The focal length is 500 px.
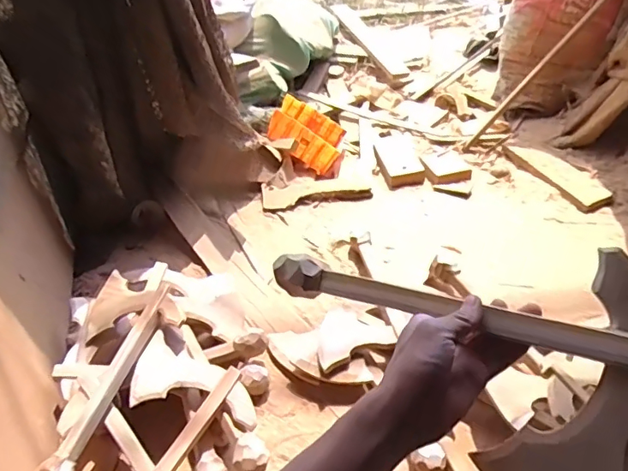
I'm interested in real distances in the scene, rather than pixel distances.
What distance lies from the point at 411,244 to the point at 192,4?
740 millimetres

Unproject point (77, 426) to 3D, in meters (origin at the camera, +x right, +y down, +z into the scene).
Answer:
(-0.373, 0.302, 0.795)

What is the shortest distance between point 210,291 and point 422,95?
108.5 cm

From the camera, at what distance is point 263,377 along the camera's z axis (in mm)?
953

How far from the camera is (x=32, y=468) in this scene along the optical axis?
29.64 inches

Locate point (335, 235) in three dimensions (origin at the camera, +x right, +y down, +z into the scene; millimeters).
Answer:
(54, -1, 1284)

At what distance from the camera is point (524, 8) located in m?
1.494

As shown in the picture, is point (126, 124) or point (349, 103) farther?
point (349, 103)

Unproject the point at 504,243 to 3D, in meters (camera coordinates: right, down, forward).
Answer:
(0.464, 0.020, 1.232)

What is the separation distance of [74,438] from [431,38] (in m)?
1.876

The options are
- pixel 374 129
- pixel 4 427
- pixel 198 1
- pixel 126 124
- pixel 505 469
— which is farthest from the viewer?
pixel 374 129

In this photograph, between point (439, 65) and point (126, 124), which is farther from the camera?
point (439, 65)

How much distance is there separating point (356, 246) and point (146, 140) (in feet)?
1.974

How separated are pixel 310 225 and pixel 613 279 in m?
0.960

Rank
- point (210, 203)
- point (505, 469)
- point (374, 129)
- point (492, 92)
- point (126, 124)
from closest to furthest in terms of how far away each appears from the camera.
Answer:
1. point (505, 469)
2. point (126, 124)
3. point (210, 203)
4. point (374, 129)
5. point (492, 92)

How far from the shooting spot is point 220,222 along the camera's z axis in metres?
1.332

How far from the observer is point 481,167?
57.19 inches

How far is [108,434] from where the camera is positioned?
0.894m

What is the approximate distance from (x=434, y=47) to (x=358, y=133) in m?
0.653

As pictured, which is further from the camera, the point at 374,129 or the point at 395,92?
the point at 395,92

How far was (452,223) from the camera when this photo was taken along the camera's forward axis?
1288 mm

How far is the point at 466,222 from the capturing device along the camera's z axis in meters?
1.286

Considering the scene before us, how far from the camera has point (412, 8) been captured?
229.8 centimetres
